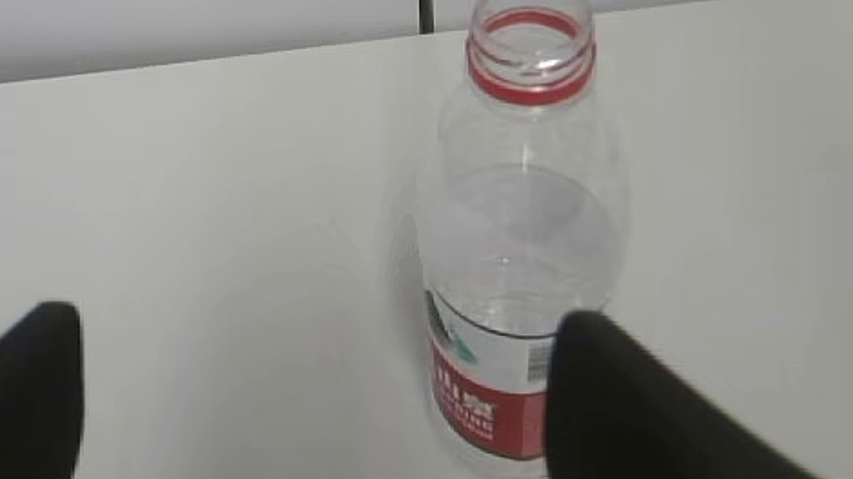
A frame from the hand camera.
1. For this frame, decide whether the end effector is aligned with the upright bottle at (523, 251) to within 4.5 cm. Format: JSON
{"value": false}
